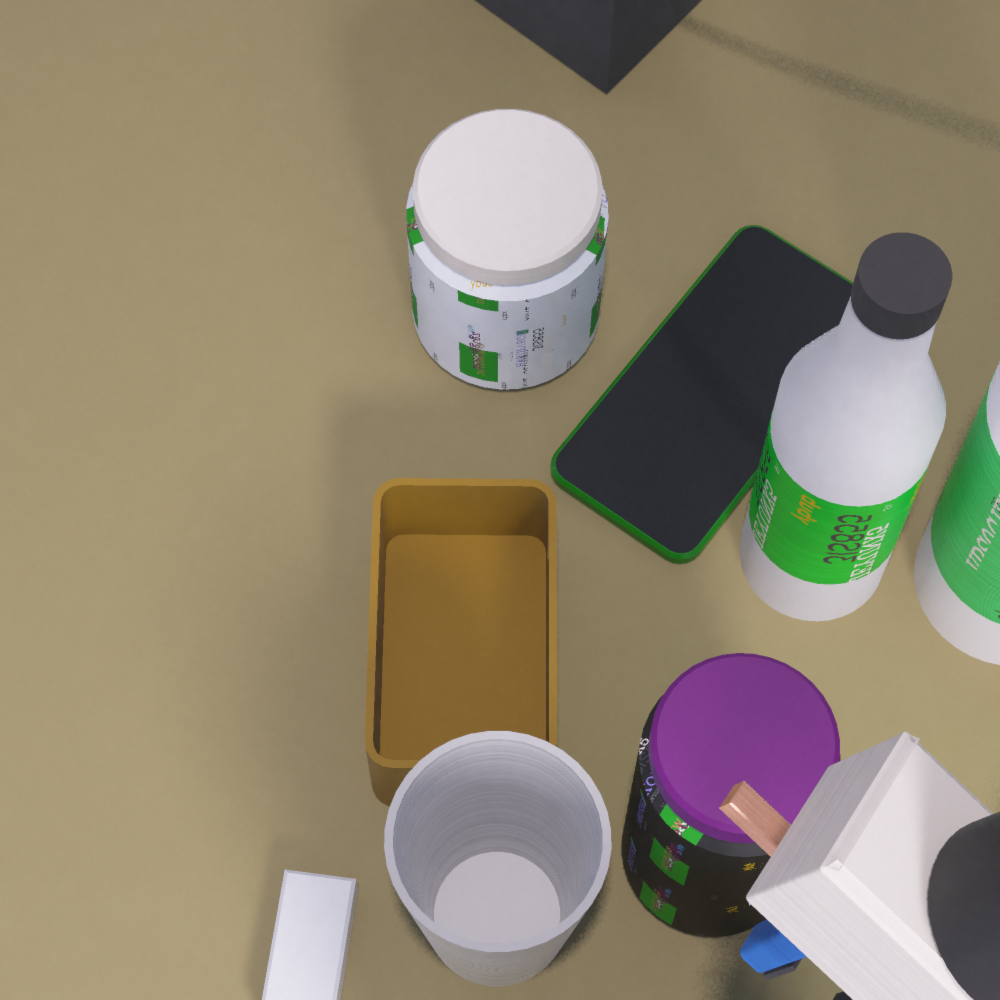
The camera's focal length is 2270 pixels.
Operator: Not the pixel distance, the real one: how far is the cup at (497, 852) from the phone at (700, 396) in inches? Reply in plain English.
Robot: Best guess: 8.4 inches.
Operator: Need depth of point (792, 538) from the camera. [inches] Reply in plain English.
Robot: I'd say 33.8 inches.
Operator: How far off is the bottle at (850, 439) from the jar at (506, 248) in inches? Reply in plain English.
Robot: It comes to 6.6 inches.
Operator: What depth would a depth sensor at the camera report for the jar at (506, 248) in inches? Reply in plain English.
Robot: Close to 34.5 inches.
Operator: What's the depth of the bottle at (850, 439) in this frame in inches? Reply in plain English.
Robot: The depth is 30.9 inches.
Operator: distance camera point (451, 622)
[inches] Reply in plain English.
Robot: It's 36.2 inches away.
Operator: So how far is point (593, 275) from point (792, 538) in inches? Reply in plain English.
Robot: roughly 5.4 inches
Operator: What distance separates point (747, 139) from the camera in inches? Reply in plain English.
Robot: 40.1 inches, roughly.
